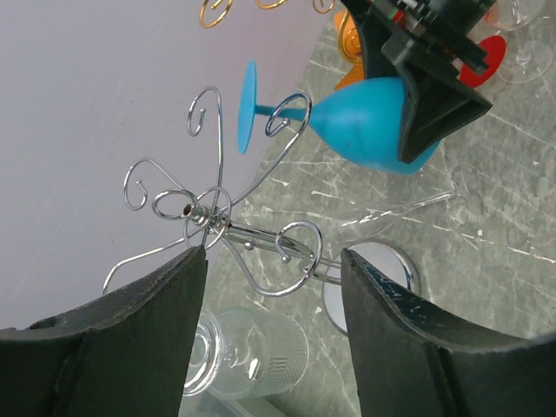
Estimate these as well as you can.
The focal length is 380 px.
Question: How far is the point at (263, 62) away from the point at (68, 234)?
a: 0.469 m
b: 0.820 m
Answer: a

Question: From the camera's point of view, is the point at (241, 215) or the point at (411, 213) farther away?
a: the point at (241, 215)
b: the point at (411, 213)
Answer: a

Question: What's the depth of the point at (68, 234) in this frame?
a: 0.582 m
b: 1.224 m
Answer: a

Question: Any idea how far the point at (548, 17) is from the point at (341, 226)?
a: 0.802 m
b: 0.421 m
Answer: b

Question: Which has the larger distance to the camera, the point at (263, 62) or the point at (548, 17)?
a: the point at (263, 62)
b: the point at (548, 17)
Answer: a

